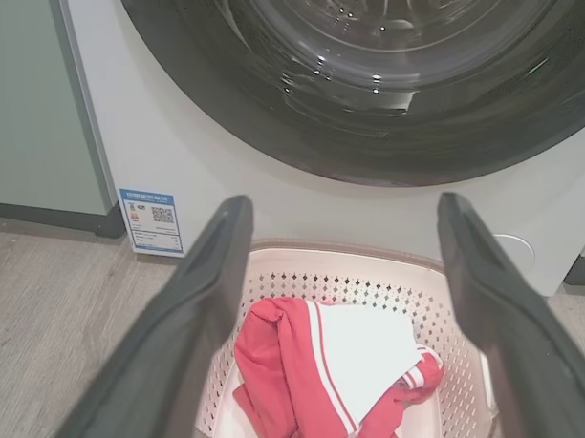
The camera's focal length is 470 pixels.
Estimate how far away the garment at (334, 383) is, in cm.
54.1
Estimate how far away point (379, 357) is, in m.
0.505
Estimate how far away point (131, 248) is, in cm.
72.6
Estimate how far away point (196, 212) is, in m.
0.619
